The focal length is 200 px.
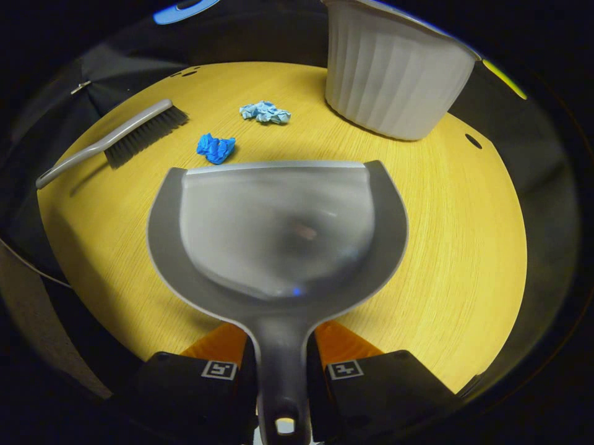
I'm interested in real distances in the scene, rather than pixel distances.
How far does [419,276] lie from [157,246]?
239mm

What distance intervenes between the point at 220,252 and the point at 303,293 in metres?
0.080

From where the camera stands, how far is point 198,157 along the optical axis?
0.215m

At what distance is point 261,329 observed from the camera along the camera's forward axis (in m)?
0.102

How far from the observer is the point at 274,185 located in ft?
0.588

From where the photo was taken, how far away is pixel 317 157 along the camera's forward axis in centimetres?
22.0

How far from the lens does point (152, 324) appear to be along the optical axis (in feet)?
0.429

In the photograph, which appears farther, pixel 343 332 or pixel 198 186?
pixel 198 186

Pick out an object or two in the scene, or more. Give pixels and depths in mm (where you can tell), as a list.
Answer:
- white ribbed garbage bin (395, 74)
- grey plastic dustpan (277, 228): 169 mm
- yellow wooden desktop (438, 248): 179 mm
- grey black-bristled broom (129, 137): 184 mm

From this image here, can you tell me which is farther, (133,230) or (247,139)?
(247,139)

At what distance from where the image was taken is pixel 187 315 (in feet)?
0.459

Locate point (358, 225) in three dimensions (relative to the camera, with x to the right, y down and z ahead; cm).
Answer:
(5.6, 0.3, 17.3)

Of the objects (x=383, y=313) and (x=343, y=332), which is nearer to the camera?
(x=343, y=332)

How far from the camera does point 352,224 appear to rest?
0.567 feet

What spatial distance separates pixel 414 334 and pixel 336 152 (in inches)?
9.64

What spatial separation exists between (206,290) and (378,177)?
0.186 metres

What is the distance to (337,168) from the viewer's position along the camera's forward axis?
183 mm

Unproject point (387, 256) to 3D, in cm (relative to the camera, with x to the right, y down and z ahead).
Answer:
(7.1, 2.9, 14.1)
